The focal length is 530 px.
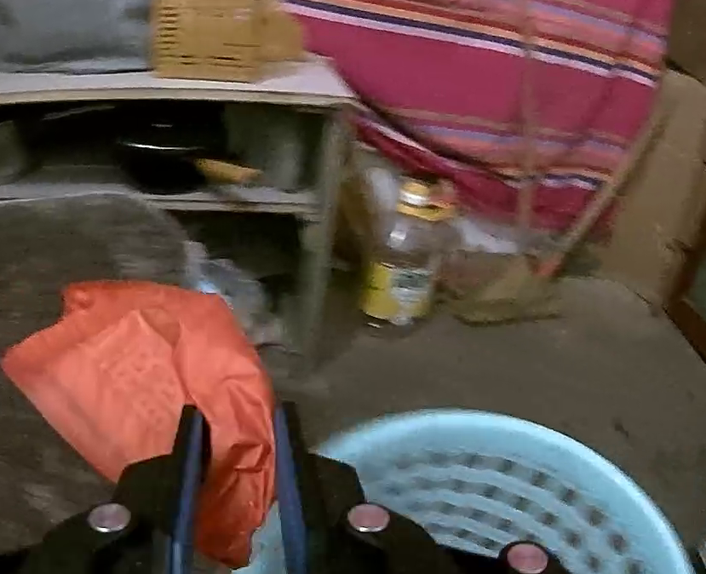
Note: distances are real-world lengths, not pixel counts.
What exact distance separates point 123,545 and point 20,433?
218 millimetres

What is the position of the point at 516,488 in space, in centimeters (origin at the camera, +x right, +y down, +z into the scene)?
(10.9, 12.6, 30.8)

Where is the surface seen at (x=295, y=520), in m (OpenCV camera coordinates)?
(-0.008, 0.040, 0.084)

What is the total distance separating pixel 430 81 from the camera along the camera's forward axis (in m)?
1.136

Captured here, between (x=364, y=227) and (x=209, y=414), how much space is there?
1.031 metres

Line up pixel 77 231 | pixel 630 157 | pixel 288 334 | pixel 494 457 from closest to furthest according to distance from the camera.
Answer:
pixel 494 457
pixel 77 231
pixel 288 334
pixel 630 157

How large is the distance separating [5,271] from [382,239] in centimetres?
84.3

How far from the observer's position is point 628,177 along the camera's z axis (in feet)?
4.598

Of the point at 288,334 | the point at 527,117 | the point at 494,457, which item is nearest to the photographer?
the point at 494,457

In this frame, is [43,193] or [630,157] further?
[630,157]

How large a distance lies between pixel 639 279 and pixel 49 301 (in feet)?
5.396

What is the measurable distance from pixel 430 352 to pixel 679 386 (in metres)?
0.729

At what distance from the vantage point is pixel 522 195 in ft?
4.264

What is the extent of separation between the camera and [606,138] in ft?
4.341

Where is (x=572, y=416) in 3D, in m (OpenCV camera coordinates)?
(0.493, 0.275, 1.058)

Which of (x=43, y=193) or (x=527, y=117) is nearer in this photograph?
(x=43, y=193)

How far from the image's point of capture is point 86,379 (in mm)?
121

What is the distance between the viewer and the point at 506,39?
1.117 meters

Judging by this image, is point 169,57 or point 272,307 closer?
point 169,57

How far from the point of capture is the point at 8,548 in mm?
177

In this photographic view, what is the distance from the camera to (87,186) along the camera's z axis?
2.638ft

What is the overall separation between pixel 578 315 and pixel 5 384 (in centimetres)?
140.6

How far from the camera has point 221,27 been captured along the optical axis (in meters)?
0.670
